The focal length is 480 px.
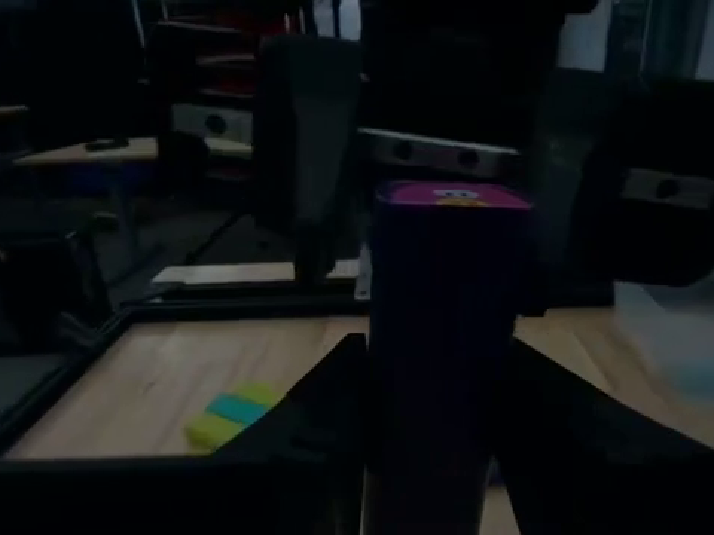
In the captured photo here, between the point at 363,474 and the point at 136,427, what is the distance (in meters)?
0.409

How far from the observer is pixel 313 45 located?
0.430 ft

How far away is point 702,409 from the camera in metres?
0.387

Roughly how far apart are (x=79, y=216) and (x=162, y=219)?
1.825ft

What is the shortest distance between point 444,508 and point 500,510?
0.870 feet

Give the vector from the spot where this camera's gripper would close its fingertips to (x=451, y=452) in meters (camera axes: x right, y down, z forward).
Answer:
(0.001, 0.015, -0.018)

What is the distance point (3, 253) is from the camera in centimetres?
213.2

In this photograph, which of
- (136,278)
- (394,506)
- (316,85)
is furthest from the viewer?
(136,278)

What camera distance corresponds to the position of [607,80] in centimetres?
12.6

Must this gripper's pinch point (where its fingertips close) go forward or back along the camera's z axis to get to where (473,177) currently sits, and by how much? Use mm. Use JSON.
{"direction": "forward", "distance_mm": 37}

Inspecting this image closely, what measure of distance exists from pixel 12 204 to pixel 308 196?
4134mm

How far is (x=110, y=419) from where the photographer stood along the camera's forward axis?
0.448m

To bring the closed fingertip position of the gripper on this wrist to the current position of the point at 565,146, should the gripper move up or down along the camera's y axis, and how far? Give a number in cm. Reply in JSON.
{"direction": "up", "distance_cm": 5.2}

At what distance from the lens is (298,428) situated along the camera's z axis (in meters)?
0.064

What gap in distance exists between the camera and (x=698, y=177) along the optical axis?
131mm

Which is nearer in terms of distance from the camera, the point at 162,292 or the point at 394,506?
the point at 394,506

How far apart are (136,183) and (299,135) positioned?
376.9 centimetres

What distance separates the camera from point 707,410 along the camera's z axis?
0.385 m

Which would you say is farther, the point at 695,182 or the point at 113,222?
the point at 113,222

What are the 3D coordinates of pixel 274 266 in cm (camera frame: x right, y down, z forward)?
(-12.2, -0.1, 72.7)

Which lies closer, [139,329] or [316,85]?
[316,85]

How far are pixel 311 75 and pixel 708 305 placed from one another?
0.551 m

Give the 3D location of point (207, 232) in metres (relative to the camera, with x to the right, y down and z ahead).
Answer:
(-1.053, -0.248, 3.478)

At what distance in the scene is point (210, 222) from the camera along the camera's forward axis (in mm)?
3668

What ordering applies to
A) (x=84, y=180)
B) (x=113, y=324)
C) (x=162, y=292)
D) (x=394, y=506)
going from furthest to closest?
(x=84, y=180)
(x=162, y=292)
(x=113, y=324)
(x=394, y=506)

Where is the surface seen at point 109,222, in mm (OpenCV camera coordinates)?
(-1812, -333, 3633)

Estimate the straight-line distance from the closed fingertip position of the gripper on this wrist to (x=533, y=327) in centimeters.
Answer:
46.3
